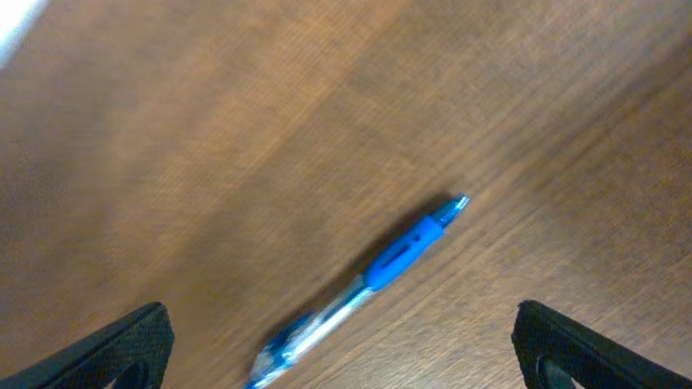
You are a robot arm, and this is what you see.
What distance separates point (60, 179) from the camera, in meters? about 0.195 m
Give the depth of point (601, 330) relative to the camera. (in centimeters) about 15.1 cm
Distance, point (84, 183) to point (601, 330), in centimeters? about 26.8 cm
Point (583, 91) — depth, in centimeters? about 14.3 cm
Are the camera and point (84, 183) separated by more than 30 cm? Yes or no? no
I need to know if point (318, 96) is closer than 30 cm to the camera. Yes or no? yes
